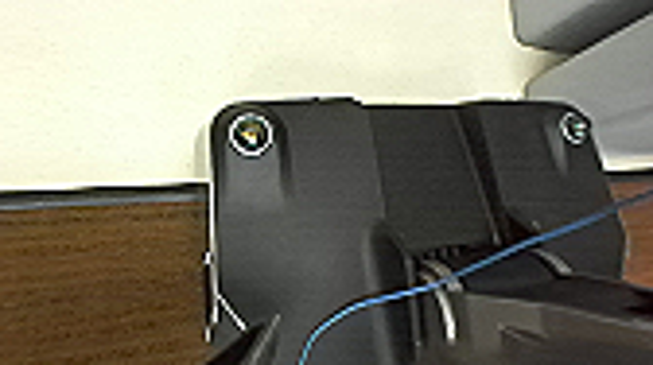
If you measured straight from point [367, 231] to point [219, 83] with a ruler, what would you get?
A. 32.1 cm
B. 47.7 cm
B.
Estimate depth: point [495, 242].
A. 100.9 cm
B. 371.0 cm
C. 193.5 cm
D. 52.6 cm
D.
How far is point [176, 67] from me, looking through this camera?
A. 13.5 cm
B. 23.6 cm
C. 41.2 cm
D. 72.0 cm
D.
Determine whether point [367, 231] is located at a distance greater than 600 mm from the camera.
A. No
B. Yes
A.
